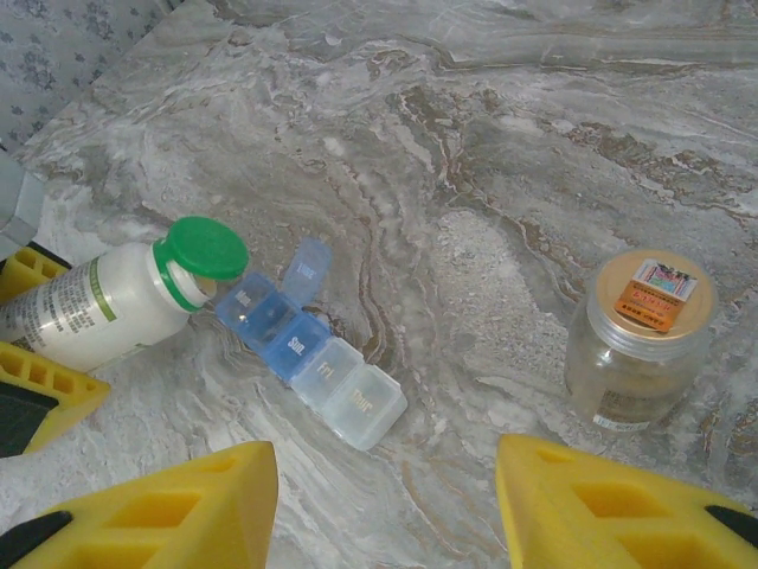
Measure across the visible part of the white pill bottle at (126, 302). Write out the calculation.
Real size ~ 4.8 cm
Opposite edges: (104, 254), (147, 345)
Apparent size = sqrt((147 - 104)**2 + (345 - 254)**2) = 101 px
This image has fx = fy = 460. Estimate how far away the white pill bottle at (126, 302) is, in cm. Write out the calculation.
Distance from the camera = focal length * real size / apparent size = 460 * 4.8 / 101 = 21.9 cm
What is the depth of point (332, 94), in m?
0.45
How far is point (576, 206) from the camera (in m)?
0.30
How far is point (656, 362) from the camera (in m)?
0.16
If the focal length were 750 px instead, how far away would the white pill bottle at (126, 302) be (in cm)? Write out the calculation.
Distance from the camera = focal length * real size / apparent size = 750 * 4.8 / 101 = 35.6 cm
